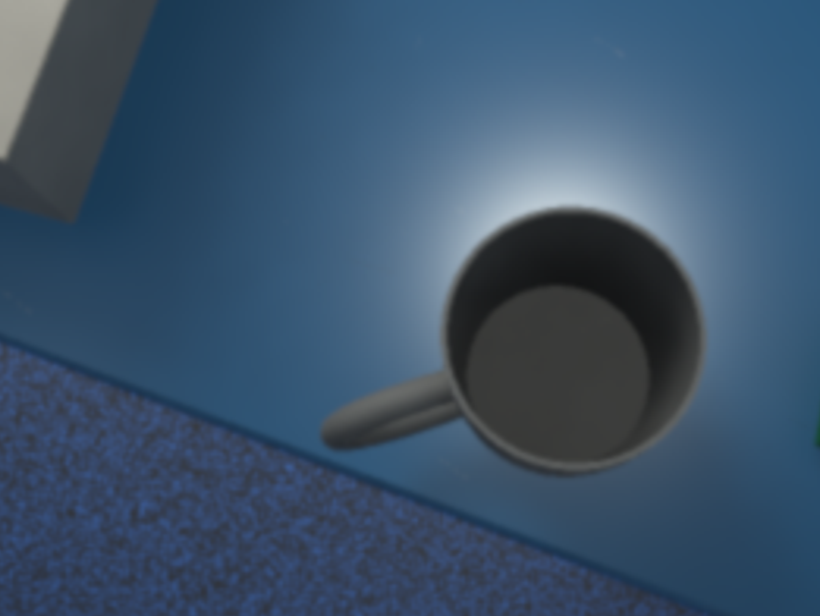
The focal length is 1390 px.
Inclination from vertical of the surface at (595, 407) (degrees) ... 90 deg
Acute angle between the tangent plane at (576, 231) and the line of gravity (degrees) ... 2 deg
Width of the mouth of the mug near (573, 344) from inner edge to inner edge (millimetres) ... 73 mm
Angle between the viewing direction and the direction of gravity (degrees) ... 12 deg
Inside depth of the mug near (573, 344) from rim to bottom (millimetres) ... 78 mm
